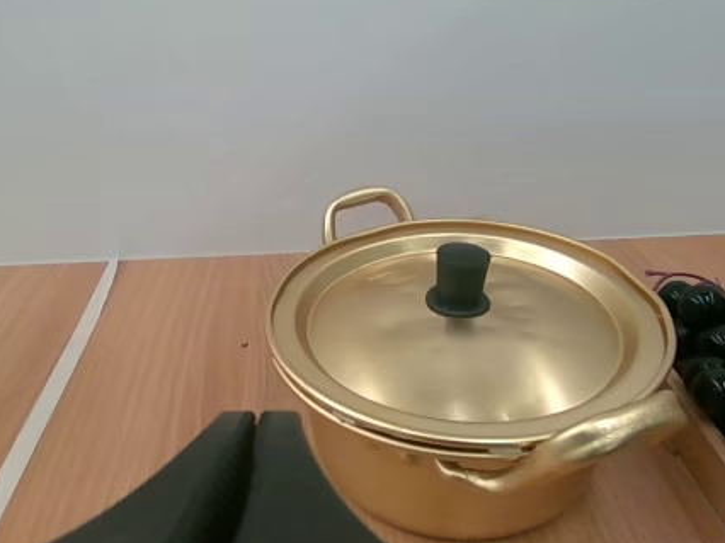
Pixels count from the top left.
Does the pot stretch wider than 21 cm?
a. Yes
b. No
b.
